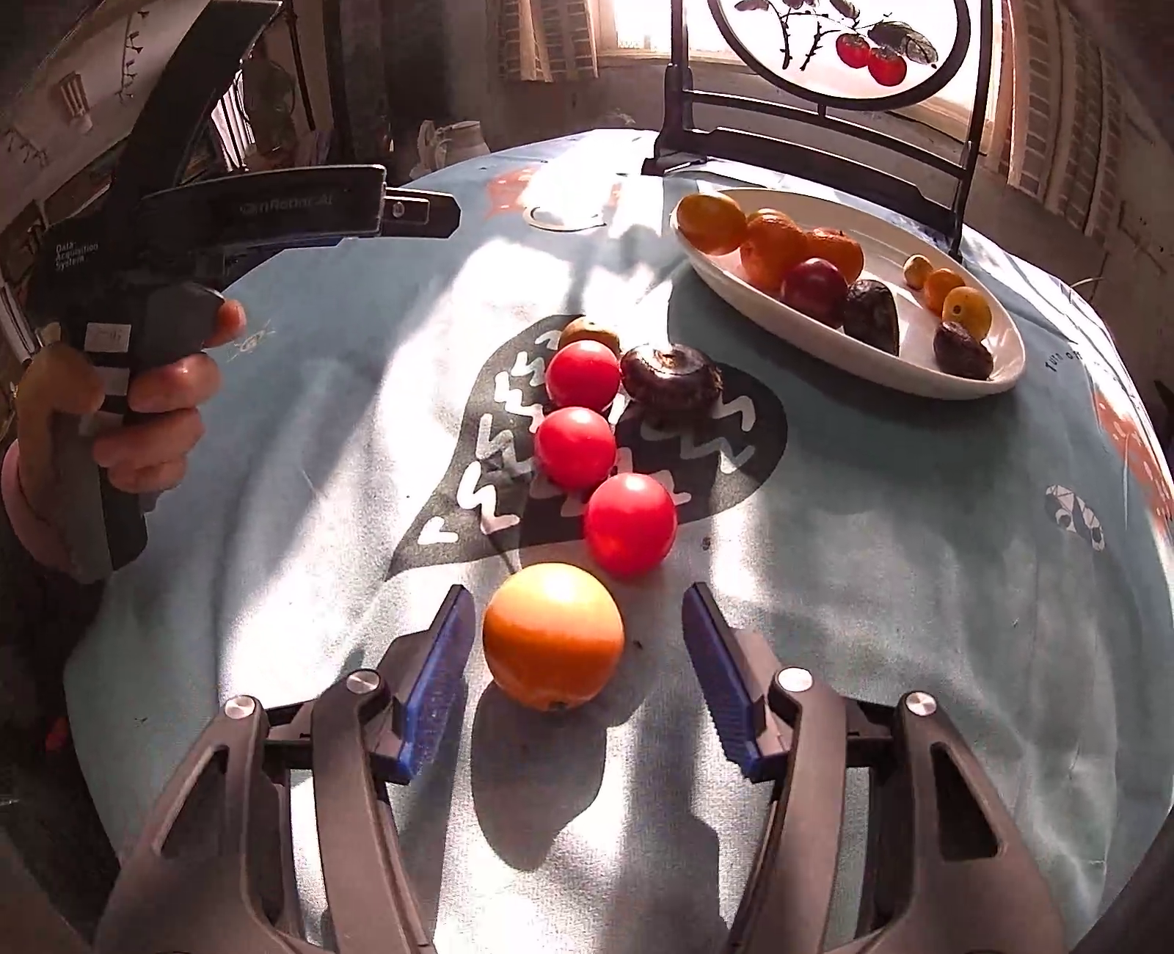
Query: From the camera's angle, does the dark wrinkled fruit at (870, 310) head right if it's pushed away from the small orange fruit at (552, 630)?
Result: yes
Query: If a ripple spread out evenly in all directions from the camera, which object would it pass first, the dark wrinkled fruit at (870, 310) or the small orange fruit at (552, 630)?
Result: the small orange fruit
Query: Moving straight at a fixed speed, which of the dark wrinkled fruit at (870, 310) or the small orange fruit at (552, 630) would take the camera fewer seconds to touch?
Result: the small orange fruit
Query: Does a rightward nudge carry the white plate at (886, 243) toward the centre or away from the centre of the image?
Result: away from the centre
